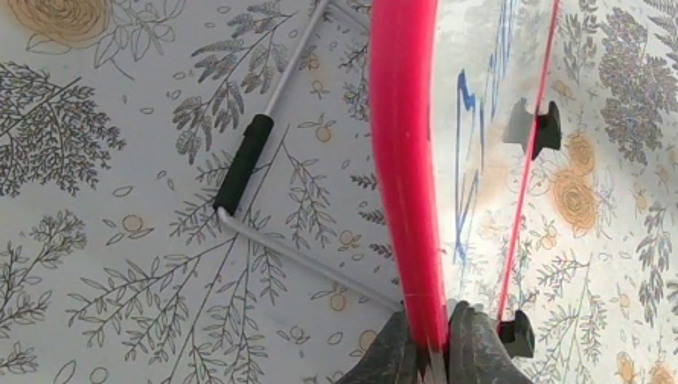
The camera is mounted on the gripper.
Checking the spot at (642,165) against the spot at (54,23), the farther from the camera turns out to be the spot at (642,165).
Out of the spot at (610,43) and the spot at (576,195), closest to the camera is the spot at (576,195).
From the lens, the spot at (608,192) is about 45.2 cm away.
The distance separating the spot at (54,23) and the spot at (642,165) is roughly 39.9 cm.
